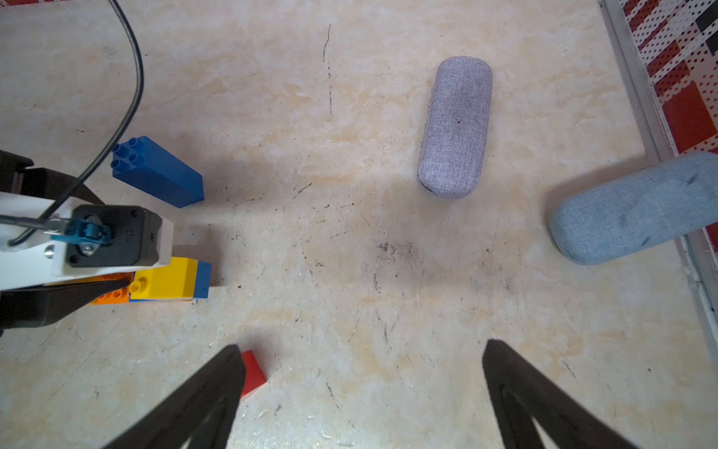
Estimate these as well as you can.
Q1. What three-part shift, in the hand's frame, reaches the lilac-grey case @ 454,125?
A1. For the jaws to reach the lilac-grey case @ 454,125, they need to travel 92 millimeters to the right, 53 millimeters up and 209 millimeters forward.

Q2. the blue-grey case @ 629,210 less than 100 millimeters from the end effector fingertips
Return a boolean.
A2. false

